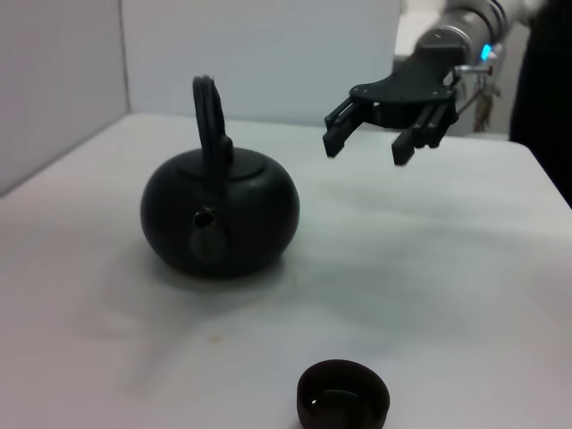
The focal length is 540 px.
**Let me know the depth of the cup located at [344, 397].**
32.5 cm

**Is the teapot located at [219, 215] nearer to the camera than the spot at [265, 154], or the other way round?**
the teapot located at [219, 215]

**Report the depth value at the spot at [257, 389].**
33.9 cm

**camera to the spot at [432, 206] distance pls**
57.4 cm

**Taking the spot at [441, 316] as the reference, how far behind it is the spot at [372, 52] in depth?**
35.6 cm

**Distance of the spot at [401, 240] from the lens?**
50.8 cm

